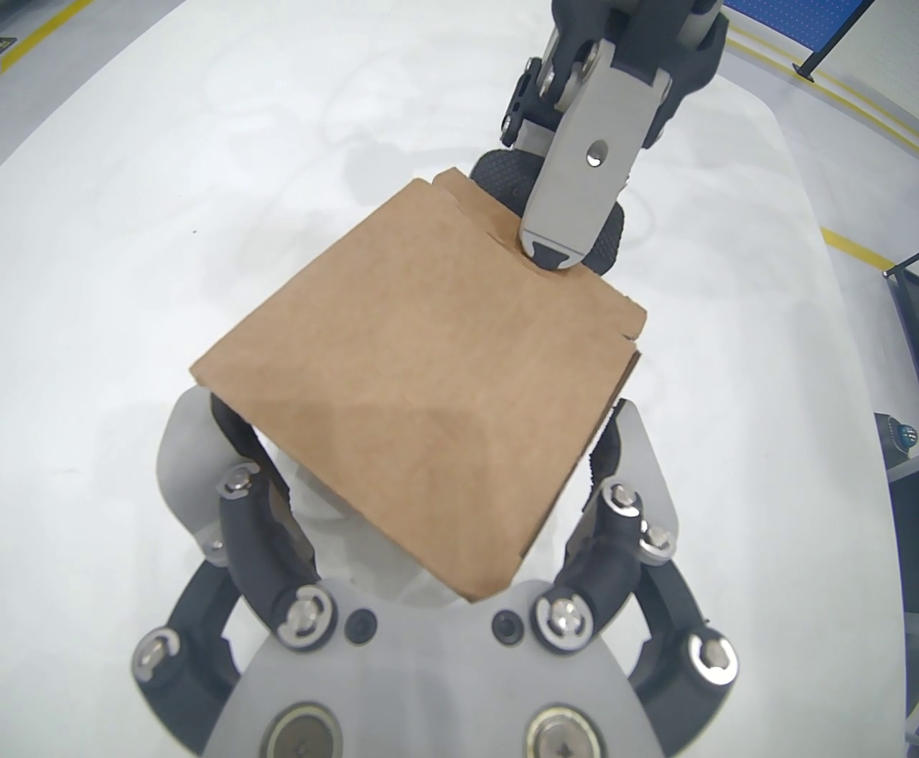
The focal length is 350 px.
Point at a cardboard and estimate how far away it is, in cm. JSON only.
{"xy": [441, 377], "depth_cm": 8.9}
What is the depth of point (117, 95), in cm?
19.4
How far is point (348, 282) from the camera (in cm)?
9.2
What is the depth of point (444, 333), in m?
0.09
